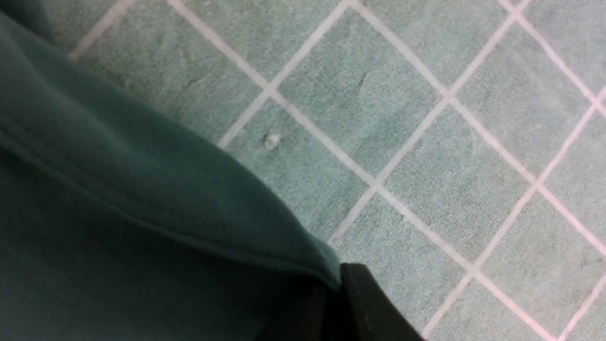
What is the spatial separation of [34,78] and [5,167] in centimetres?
2.4

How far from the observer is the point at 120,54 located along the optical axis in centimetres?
14.6

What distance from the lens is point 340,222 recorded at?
0.537ft

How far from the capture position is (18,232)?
131 mm

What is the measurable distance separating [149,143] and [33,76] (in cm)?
3.2

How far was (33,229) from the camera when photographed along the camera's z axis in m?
0.132

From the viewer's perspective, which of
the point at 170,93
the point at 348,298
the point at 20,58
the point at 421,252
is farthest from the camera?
the point at 421,252

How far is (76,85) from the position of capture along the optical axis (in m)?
0.133

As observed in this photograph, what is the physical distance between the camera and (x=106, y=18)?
14.5cm

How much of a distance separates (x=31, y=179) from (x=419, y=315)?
0.420 feet

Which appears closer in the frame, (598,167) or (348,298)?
(348,298)

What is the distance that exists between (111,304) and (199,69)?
0.073m

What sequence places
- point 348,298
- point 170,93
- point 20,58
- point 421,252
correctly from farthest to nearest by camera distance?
1. point 421,252
2. point 170,93
3. point 20,58
4. point 348,298

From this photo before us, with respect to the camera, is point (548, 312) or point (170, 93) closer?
point (170, 93)

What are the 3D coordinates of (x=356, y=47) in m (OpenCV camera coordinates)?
(0.018, -0.041, 0.163)

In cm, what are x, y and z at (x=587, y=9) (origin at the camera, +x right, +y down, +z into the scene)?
(10.7, -6.1, 18.3)

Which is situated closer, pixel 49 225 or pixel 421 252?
pixel 49 225

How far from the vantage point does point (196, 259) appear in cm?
14.0

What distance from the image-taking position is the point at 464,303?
17.5cm

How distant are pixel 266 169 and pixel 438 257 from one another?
0.225ft

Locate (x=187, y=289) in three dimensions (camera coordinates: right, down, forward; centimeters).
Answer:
(-3.3, 3.4, 14.1)

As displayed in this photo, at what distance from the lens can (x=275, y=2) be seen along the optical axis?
15.7 centimetres
